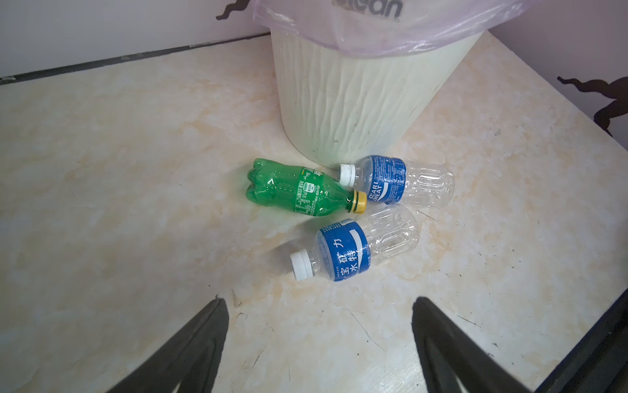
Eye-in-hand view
Is the round cream-white ribbed plastic bin located at (352, 102) within 3 centimetres of the gripper's line of approach?
=> No.
Is the green bottle located at (297, 189) within 2 centimetres of the gripper's line of approach?
=> No.
Is the yellow cap located at (360, 195) within 4 centimetres of the gripper's line of approach?
=> No.
What's the camera's distance to the round cream-white ribbed plastic bin located at (352, 102)?
=> 23.2 centimetres.
How far in front of the end effector tip, along its axis, is the yellow cap located at (360, 195)?
=> 19.9 centimetres.
